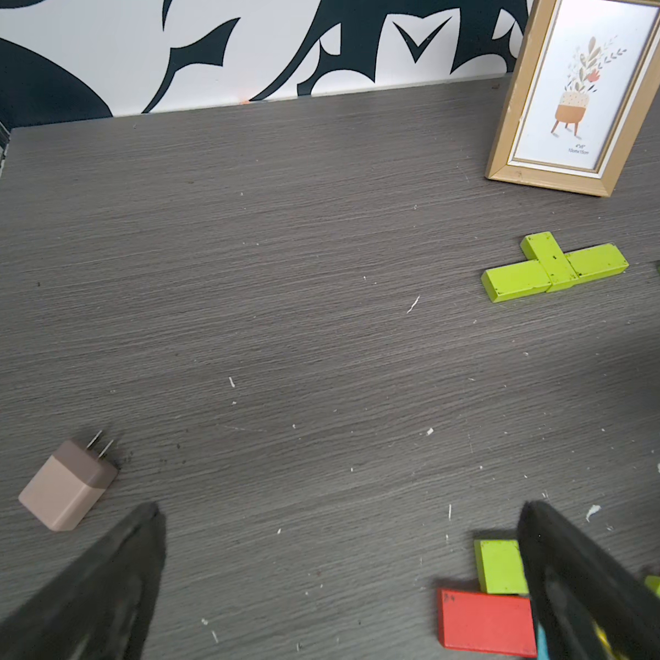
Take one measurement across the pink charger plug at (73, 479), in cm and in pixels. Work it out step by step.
True span: about 4.6 cm
Endpoints: (48, 458), (98, 500)
Span in the image = sqrt((98 - 48)^2 + (500 - 458)^2) = 65 px
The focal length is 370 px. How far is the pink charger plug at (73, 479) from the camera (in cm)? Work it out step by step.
Depth = focal length * true span / span in the image = 370 * 4.6 / 65 = 26.2 cm
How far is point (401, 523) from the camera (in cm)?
27.7
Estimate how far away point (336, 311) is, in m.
0.36
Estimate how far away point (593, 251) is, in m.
0.38
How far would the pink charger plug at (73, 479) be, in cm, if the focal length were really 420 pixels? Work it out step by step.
Depth = focal length * true span / span in the image = 420 * 4.6 / 65 = 29.7 cm
